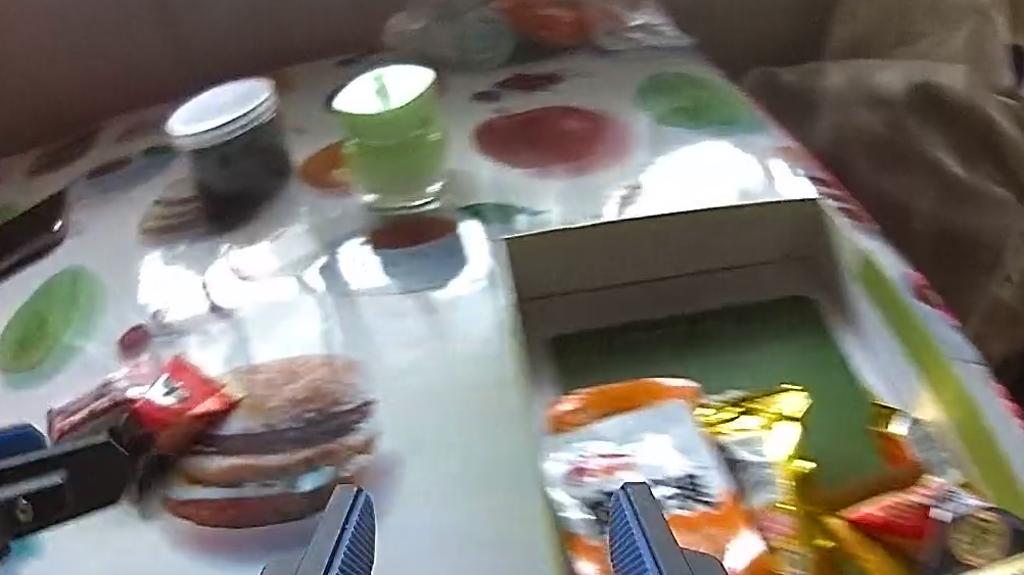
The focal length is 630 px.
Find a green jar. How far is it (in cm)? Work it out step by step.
Location: (394, 146)
Edges: (343, 146), (443, 129)
Size in the image = sqrt((443 - 343)^2 + (146 - 129)^2) = 101 px
Actual size: about 5.4 cm
Distance from the camera = focal length * actual size / size in the image = 630 * 5.4 / 101 = 33.7 cm
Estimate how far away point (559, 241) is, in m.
0.246
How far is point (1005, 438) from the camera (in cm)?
18.6
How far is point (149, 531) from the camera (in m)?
0.209
